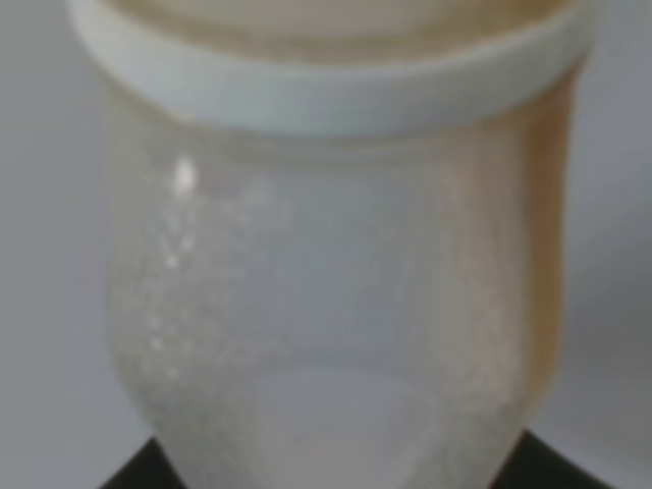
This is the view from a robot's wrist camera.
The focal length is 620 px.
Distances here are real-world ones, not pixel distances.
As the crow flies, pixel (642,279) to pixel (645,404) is 1.7 in.
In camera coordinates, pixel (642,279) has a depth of 7.8 in.
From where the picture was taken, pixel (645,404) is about 8.2 in away.
